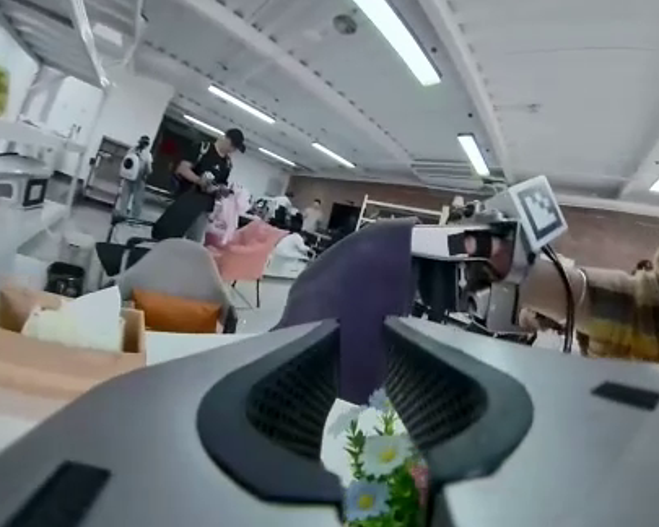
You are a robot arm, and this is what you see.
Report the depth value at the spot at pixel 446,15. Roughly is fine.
1.1m
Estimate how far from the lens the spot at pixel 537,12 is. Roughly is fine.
0.8m
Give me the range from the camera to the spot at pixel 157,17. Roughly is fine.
1.9m
